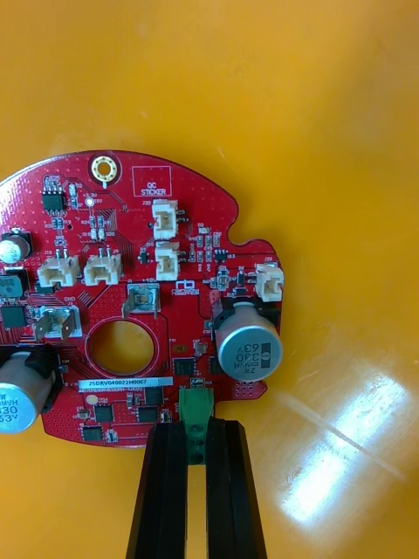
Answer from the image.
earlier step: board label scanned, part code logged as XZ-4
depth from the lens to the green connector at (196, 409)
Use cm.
About 10.0 centimetres from the camera.
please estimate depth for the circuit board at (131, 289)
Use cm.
About 9.3 centimetres.
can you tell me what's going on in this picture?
a black two-fingered gripper is at a green connector on the edge of a red circuit board, which sits on a shiny yellow-orange surface.
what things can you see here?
red circuit board, white connectors, silver capacitors, green connector, black gripper fingers
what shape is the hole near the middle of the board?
the hole is round.
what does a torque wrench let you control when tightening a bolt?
how much torque is applied
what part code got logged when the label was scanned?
the part code logged was XZ-4.
